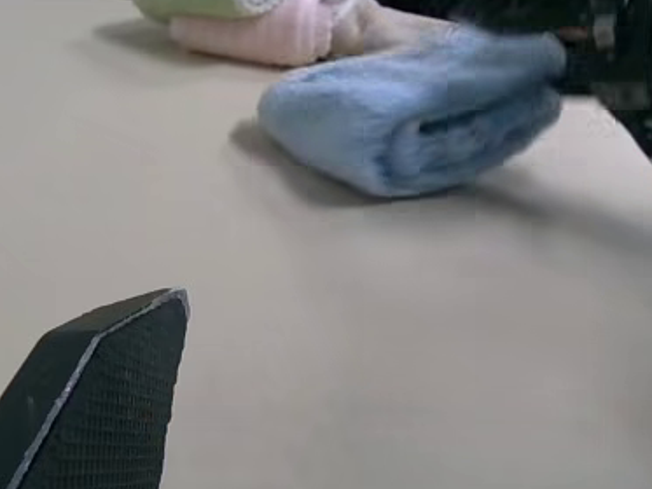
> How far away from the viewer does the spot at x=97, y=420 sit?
I'd say 3 inches.
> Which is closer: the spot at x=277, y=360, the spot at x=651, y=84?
The spot at x=277, y=360.
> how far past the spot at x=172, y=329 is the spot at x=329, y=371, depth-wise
By about 5 inches.
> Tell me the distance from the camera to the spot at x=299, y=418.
Its depth is about 8 inches.
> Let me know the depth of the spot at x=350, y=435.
Approximately 8 inches.
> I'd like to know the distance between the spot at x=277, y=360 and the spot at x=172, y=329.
I get 5 inches.
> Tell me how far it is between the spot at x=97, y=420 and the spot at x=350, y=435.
The distance is about 5 inches.
